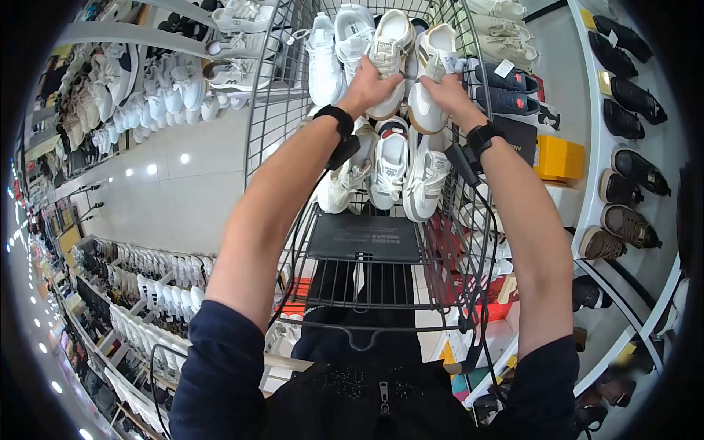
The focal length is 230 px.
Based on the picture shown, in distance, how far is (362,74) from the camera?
340 millimetres

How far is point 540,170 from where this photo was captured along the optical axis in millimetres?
630

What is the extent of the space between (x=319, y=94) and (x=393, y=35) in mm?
249

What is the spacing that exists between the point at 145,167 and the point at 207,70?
1.463 meters

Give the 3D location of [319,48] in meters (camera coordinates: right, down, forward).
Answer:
(-0.079, -0.432, 0.447)

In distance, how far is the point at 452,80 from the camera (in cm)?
30.5

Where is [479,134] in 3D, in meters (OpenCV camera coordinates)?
(0.168, -0.111, 0.248)

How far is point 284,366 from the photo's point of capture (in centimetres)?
36.8

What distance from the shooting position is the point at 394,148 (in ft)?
1.740

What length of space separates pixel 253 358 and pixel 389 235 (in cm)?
45.0

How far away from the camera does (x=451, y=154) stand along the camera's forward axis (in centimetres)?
30.8

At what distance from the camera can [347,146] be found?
348 millimetres

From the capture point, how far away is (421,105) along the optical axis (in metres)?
0.389

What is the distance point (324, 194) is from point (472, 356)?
1.755ft

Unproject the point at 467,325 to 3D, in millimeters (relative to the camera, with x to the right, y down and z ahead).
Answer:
(231, 212, 370)

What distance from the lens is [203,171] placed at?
4.452 ft
